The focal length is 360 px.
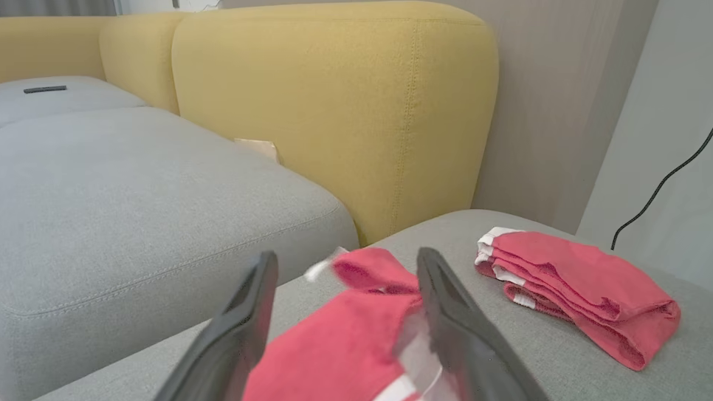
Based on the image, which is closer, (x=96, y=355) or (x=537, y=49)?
(x=96, y=355)

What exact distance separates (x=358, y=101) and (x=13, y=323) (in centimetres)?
59.3

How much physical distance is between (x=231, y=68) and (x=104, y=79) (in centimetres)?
170.6

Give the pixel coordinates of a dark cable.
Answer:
(707, 139)

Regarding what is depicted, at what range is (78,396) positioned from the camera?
10.30 inches

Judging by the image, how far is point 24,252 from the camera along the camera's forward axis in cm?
45.7

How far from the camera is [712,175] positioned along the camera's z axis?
74.3cm

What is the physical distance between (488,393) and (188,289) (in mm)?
500

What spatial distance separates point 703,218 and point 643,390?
0.726 meters

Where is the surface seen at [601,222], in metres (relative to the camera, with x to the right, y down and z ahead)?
(0.627, 0.057, 0.930)

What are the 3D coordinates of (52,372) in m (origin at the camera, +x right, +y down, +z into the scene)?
(-0.359, 0.202, 0.386)

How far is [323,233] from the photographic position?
64.8 cm

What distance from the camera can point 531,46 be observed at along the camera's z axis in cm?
73.3

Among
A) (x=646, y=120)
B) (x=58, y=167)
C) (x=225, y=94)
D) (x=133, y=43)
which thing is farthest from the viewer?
(x=133, y=43)

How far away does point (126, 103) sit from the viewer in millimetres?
1374

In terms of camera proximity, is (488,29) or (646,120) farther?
(646,120)

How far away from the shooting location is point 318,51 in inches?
28.99

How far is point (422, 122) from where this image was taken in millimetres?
645
